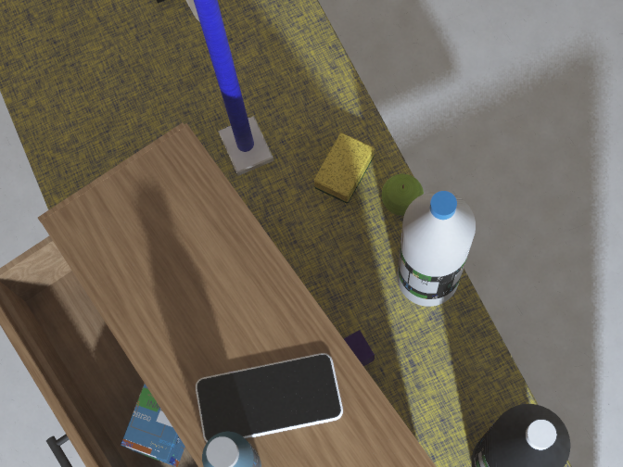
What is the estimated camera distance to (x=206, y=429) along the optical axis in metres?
1.116

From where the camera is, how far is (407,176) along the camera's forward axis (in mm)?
1484

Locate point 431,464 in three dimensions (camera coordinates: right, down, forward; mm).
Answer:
(127, 245, 1102)

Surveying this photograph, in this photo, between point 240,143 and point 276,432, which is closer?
point 276,432

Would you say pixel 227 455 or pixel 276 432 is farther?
pixel 276 432

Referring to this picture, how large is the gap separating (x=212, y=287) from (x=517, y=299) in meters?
1.239

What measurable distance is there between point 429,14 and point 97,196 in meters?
1.477

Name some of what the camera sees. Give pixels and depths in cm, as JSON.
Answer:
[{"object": "bottle", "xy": [524, 439], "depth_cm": 112.8}, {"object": "sponge", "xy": [344, 168], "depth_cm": 151.0}, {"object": "phone", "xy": [270, 397], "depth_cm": 112.3}]

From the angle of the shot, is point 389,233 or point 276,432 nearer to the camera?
point 276,432

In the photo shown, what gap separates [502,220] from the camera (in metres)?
2.332

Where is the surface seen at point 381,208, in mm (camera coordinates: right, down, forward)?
(103, -36, 1522)

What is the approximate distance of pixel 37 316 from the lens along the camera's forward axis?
4.358 feet

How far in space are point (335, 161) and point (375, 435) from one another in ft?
1.689

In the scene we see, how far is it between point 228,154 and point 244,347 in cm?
47.0

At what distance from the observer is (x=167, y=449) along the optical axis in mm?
1194

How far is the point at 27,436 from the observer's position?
2.232 meters

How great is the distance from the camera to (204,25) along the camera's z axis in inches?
46.83

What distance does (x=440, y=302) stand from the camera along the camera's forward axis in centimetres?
146.4
